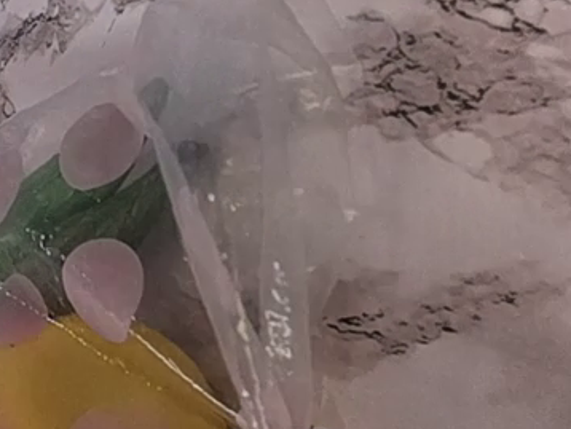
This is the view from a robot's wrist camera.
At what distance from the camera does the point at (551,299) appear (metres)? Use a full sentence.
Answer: The point at (551,299) sits 0.100 m from the camera.
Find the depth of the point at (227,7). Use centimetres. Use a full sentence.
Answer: Looking through the camera, the point at (227,7) is about 14.8 cm away.
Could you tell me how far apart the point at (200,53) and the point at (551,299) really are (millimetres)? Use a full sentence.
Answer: The point at (200,53) and the point at (551,299) sit about 109 mm from each other.
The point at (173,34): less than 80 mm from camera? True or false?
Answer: false
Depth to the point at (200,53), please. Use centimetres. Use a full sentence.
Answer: From the lens, the point at (200,53) is about 14.8 cm away.
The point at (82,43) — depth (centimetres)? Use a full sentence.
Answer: The camera sees the point at (82,43) at a depth of 21.0 cm.
